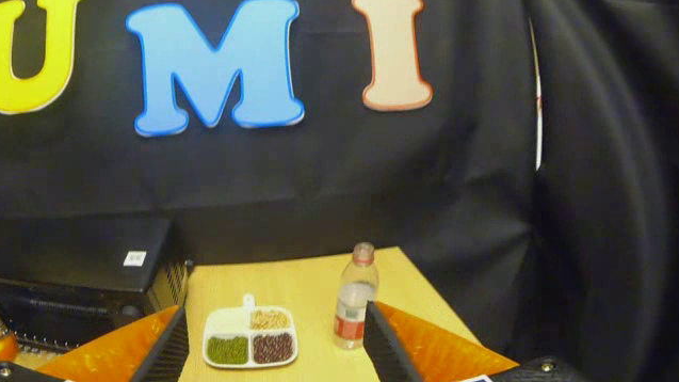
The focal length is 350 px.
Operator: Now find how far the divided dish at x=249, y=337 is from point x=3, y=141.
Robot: ~0.710 m
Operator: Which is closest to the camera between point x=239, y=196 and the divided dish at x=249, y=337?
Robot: the divided dish at x=249, y=337
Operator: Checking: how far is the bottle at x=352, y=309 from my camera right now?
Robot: ~0.475 m
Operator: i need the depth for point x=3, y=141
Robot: ~0.464 m
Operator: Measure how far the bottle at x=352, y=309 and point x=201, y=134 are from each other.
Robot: ~0.447 m
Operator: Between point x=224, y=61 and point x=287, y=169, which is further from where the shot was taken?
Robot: point x=287, y=169
